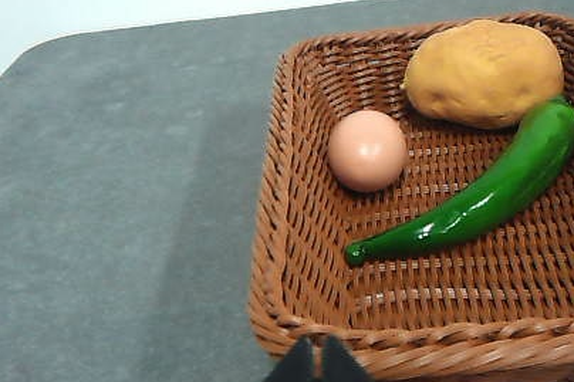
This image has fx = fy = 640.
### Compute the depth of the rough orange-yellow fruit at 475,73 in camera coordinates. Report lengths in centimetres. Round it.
37 centimetres

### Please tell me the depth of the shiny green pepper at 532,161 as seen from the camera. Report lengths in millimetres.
327 millimetres

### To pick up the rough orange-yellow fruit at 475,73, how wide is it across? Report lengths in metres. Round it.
0.09 metres

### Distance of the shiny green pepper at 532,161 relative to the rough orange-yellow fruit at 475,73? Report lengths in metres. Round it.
0.07 metres

